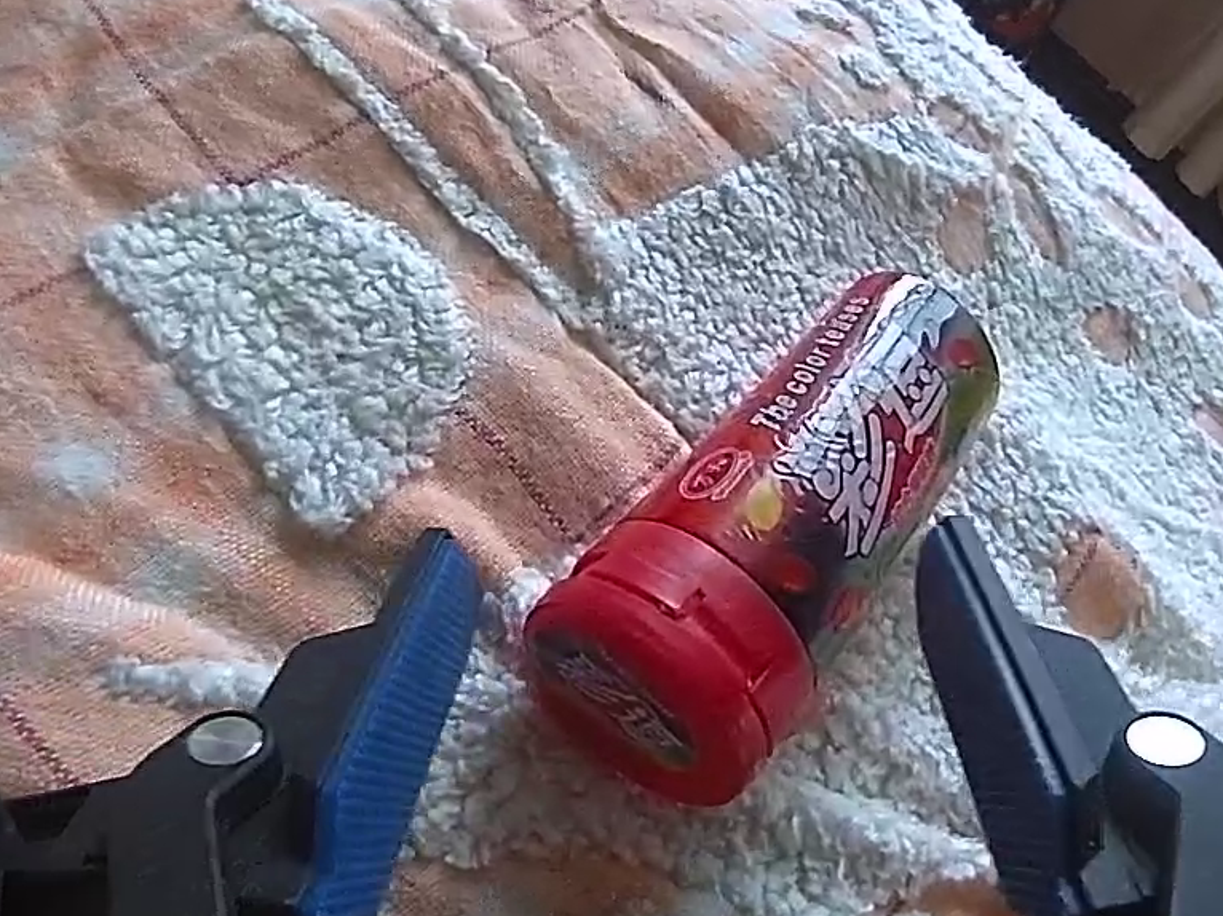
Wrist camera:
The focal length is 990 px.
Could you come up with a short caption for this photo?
Red tube on a fuzzy blanket

Grasp planning: width of the red candy tube seen at (765, 562)? Report lengths in centimetres.
3.0 cm

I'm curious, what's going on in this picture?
A red tube with a flip-top cap lies on a fuzzy orange-and-white blanket, between the open jaws of a gripper.

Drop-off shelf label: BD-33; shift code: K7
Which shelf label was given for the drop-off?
The drop-off shelf label is BD-33.

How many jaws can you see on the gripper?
There are two jaws.

